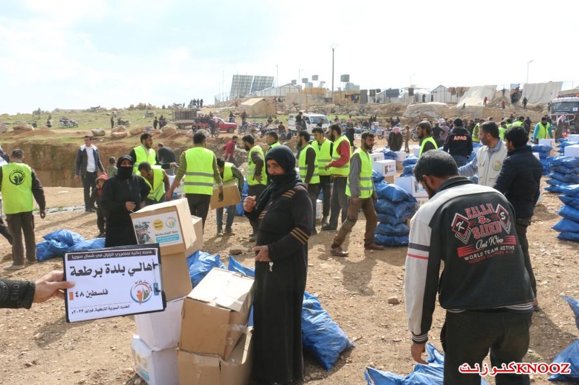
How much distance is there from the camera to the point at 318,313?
4.07 meters

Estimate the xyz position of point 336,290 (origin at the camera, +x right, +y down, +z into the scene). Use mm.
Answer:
(551, 1162, 5613)

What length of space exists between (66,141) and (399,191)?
26.6 m

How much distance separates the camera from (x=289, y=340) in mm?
3439

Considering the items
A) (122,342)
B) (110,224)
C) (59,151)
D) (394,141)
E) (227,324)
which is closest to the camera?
(227,324)

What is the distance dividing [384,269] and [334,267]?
2.16 feet

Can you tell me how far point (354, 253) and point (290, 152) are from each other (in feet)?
12.9

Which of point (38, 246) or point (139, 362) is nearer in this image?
point (139, 362)

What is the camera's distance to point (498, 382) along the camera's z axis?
2549 millimetres

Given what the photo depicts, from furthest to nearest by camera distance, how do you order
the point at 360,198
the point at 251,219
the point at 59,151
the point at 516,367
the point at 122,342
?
the point at 59,151 > the point at 360,198 > the point at 122,342 > the point at 251,219 > the point at 516,367

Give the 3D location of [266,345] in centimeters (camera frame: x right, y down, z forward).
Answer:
(-16, 110, 341)

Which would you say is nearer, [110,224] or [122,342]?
[122,342]

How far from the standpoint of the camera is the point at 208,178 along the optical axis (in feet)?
23.3

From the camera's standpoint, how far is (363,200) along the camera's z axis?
678 cm

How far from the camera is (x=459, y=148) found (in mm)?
8852

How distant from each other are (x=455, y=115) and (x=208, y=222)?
1505 inches

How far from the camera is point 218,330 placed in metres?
3.13

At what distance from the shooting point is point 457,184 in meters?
2.47

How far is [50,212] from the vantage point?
472 inches

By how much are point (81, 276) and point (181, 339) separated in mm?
867

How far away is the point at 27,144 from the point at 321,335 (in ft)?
97.5

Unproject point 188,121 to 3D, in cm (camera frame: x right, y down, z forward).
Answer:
(-764, -537, 3606)

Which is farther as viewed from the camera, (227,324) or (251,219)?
(251,219)
